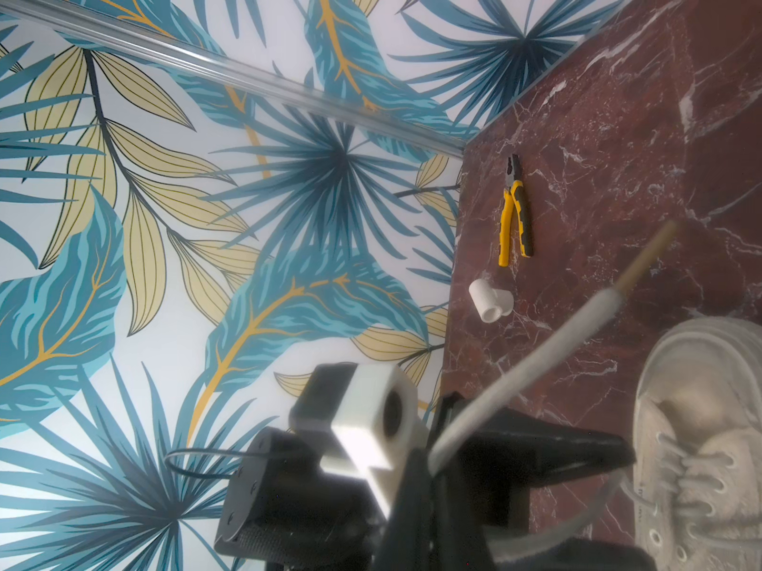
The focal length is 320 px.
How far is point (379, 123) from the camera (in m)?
0.71
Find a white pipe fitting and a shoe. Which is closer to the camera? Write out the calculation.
White pipe fitting: pixel (491, 300), depth ≈ 48.3 cm
Shoe: pixel (723, 417), depth ≈ 22.1 cm
Depths: 22.1 < 48.3
Answer: shoe
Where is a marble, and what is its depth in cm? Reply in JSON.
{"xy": [714, 117], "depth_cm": 28.2}
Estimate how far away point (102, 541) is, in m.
0.52
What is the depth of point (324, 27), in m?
0.51
